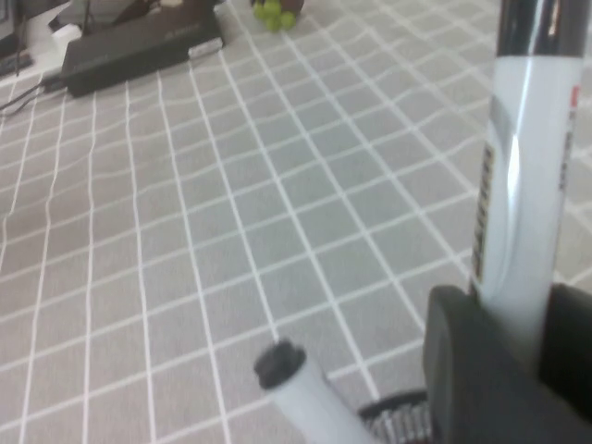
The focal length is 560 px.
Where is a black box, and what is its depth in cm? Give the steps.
Location: (140, 43)
Edge pixels: (63, 73), (218, 19)
Span in pixels = sqrt((218 - 63)**2 + (73 - 19)**2) = 164 px
Actual span ~ 19.5 cm
Depth = focal length * actual span / span in pixels = 560 * 19.5 / 164 = 66.6 cm
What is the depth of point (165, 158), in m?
0.533
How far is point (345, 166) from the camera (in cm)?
45.0
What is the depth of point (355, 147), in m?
0.465
